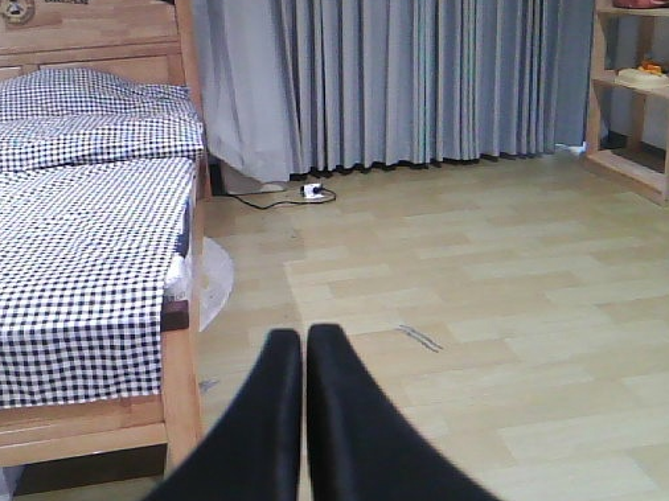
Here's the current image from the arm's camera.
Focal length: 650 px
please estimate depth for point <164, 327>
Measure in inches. Close to 48.9 in.
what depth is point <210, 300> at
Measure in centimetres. About 224.0 cm.
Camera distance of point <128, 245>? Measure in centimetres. It's 144.5 cm away.
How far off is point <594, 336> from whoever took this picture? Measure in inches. The depth is 70.3 in.
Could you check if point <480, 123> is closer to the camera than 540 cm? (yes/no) Yes.
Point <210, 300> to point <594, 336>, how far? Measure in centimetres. Just about 118.9 cm.
